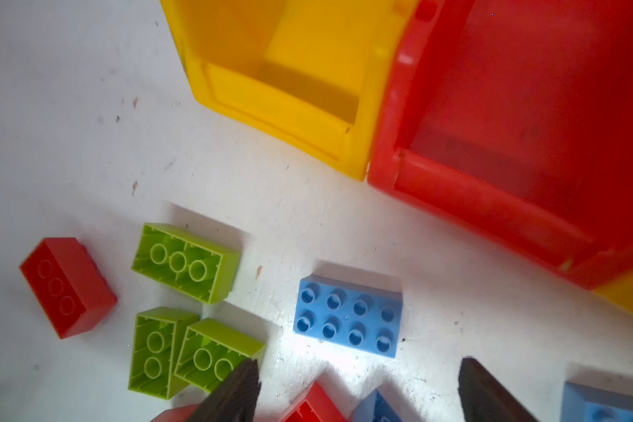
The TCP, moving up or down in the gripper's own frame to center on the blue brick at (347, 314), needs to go 30 millimetres down.
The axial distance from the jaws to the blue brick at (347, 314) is 57 millimetres.
